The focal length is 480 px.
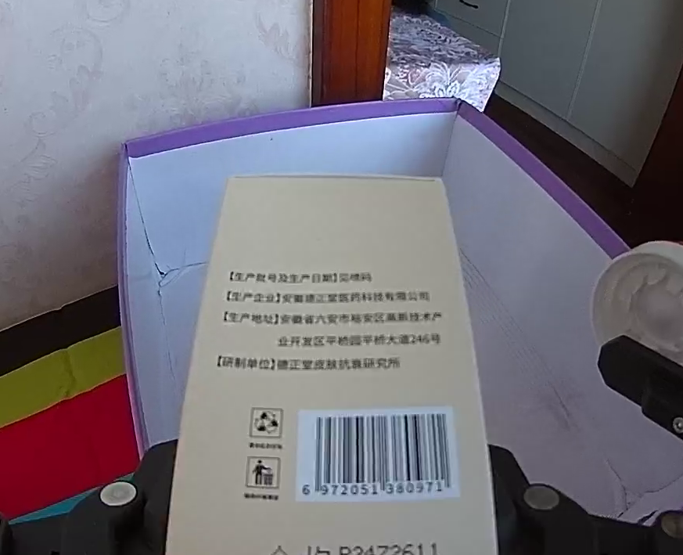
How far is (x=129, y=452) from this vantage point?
0.25 meters

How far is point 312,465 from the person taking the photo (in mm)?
79

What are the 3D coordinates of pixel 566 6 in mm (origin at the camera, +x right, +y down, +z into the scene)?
(920, -1096, 1583)

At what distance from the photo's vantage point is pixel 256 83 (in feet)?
1.02

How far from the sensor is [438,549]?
6.9 centimetres

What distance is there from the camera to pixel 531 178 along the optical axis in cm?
28.1

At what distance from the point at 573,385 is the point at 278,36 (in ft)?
0.98

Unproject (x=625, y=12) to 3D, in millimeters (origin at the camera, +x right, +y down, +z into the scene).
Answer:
(1061, -976, 1364)

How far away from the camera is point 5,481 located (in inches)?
8.62

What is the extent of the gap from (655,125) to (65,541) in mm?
1945

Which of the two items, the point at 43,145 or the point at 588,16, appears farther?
the point at 588,16

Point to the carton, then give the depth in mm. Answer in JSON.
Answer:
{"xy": [335, 395], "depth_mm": 88}

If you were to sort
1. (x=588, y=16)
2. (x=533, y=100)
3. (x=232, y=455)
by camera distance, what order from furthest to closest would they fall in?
(x=533, y=100), (x=588, y=16), (x=232, y=455)

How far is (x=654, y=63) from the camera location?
1.35 m

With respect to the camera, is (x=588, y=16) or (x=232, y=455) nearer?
(x=232, y=455)

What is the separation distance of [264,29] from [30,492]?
1.063ft

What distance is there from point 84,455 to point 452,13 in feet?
8.30

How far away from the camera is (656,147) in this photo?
1.37m
